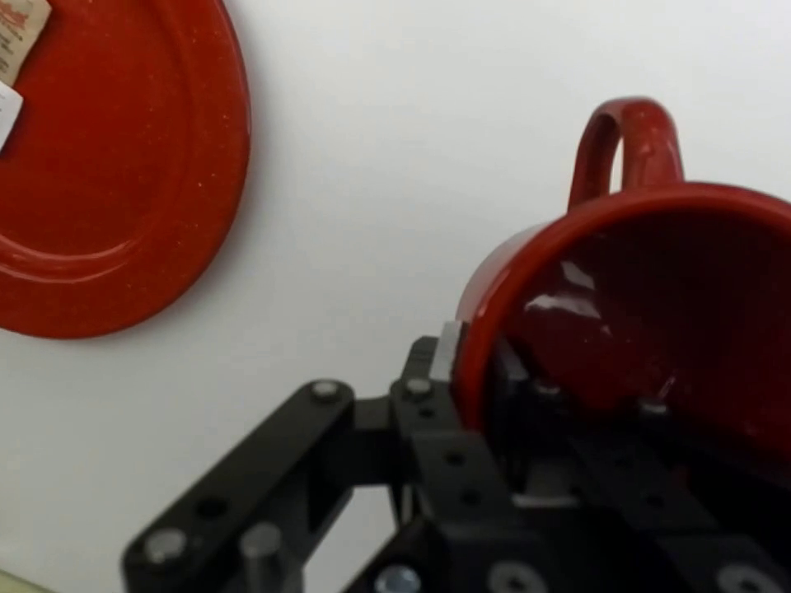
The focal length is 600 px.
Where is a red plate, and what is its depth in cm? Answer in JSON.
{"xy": [62, 235], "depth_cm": 37.1}
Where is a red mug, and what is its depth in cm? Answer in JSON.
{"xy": [684, 297], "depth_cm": 18.7}
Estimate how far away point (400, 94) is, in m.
0.32
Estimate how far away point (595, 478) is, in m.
0.09
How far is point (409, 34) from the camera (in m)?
0.31
